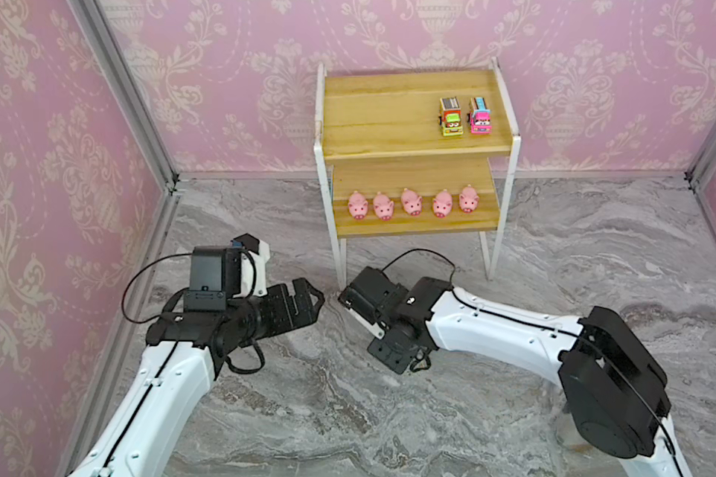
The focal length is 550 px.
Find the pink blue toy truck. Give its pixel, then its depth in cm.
(479, 119), 81.1 cm
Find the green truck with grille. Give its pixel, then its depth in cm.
(450, 117), 81.0 cm
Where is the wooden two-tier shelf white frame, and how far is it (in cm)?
(410, 149), 81.2 cm
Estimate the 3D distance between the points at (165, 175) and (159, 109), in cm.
16.7
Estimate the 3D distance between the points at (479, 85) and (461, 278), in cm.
37.0
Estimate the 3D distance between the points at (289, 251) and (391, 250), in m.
0.204
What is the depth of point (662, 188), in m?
1.216
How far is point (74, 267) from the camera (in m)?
0.936
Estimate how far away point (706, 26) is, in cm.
99.6
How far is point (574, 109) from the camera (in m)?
1.139
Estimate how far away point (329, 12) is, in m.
0.974
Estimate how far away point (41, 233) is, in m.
0.846
